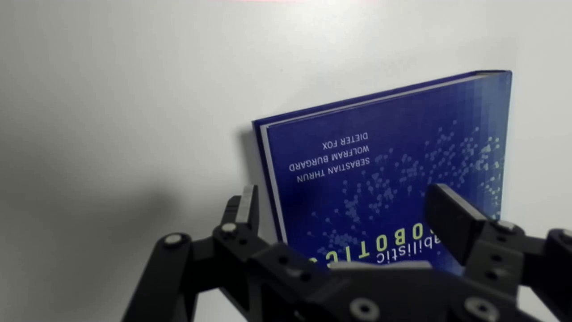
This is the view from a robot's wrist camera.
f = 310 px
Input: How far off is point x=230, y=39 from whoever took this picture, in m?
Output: About 0.218 meters.
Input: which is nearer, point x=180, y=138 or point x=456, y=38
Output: Point x=180, y=138.
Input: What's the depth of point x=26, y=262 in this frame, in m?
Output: About 0.221 meters.
